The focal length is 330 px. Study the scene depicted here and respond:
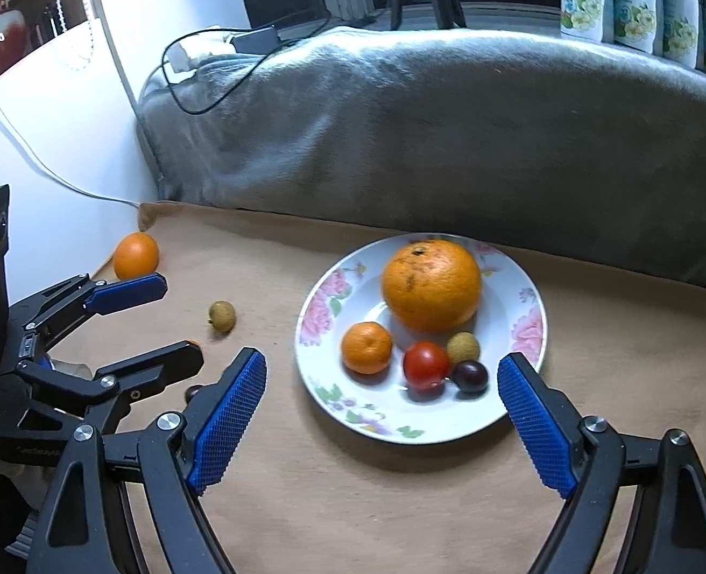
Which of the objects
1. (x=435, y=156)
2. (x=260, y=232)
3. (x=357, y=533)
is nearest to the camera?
(x=357, y=533)

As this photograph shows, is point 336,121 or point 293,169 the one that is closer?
point 336,121

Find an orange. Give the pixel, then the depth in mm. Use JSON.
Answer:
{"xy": [135, 254], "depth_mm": 373}

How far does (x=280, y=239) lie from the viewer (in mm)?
371

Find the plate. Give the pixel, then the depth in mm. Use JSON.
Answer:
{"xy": [323, 389], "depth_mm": 210}

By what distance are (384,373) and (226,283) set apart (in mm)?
207

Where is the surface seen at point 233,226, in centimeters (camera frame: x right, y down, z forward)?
(-15.8, -7.7, 41.1)

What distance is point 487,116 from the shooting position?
0.189 meters

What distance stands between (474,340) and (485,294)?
0.048m

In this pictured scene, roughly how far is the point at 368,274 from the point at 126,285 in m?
0.190

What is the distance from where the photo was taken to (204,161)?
0.374 metres

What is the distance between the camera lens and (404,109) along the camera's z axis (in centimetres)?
21.0

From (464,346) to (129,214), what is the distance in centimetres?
54.9

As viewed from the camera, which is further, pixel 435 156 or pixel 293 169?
pixel 293 169

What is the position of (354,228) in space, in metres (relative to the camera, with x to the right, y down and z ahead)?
(0.002, -0.058, 0.325)

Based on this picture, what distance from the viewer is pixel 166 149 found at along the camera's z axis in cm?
42.8

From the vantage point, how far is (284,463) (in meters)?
0.205

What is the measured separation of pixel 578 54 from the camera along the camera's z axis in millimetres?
131

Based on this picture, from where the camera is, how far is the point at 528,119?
0.579ft

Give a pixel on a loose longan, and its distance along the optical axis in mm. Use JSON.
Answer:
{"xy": [222, 315], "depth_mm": 289}
